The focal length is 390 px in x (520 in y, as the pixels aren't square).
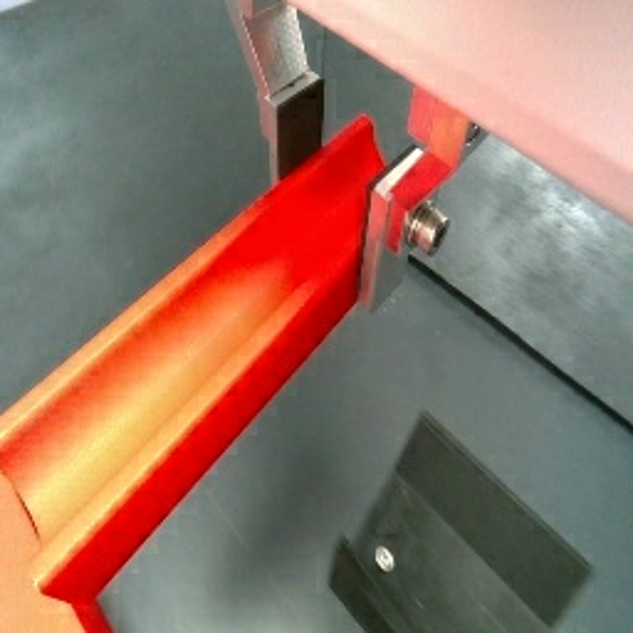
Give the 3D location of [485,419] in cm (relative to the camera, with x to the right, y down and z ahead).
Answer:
(14.4, 6.1, 31.3)

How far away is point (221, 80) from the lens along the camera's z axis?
0.363 m

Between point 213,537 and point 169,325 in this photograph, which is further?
point 213,537

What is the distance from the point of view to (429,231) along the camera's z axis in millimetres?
107

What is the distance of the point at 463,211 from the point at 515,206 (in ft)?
0.143

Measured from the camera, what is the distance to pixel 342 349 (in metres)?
0.342

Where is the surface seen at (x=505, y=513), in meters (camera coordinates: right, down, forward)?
(0.127, 0.094, 0.249)

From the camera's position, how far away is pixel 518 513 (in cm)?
24.5

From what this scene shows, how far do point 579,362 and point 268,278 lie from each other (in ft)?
1.022

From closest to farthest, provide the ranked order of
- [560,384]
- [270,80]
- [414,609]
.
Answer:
1. [270,80]
2. [414,609]
3. [560,384]

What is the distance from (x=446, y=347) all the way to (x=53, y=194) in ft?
1.094

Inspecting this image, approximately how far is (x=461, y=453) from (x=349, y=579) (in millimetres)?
101

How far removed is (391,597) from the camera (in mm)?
246

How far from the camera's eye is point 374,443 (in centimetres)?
30.2

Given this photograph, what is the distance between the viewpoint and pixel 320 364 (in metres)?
0.334

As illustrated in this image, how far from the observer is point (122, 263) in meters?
0.320

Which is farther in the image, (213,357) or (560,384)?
(560,384)

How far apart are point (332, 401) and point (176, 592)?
0.493ft

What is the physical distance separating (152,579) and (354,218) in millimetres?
228

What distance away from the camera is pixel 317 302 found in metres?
0.120

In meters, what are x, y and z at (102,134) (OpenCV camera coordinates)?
(-0.166, -0.111, 0.309)

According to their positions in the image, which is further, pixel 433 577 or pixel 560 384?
pixel 560 384

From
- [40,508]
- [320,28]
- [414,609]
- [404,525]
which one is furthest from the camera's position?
[320,28]
